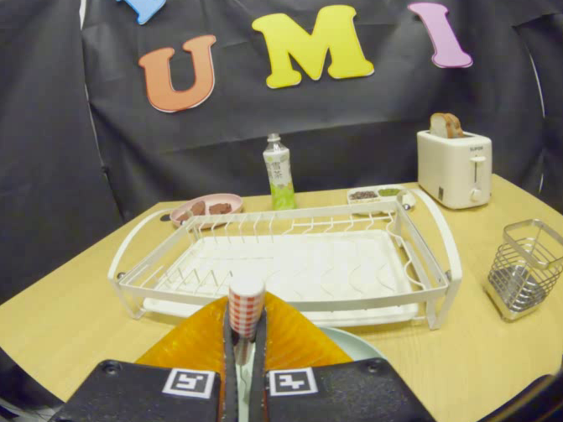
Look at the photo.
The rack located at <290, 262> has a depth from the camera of 0.454 m.
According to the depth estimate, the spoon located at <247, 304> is 0.101 m from the camera.
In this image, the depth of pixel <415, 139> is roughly 0.788 m.
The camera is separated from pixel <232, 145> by 0.903 m.
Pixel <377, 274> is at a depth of 0.374 m.
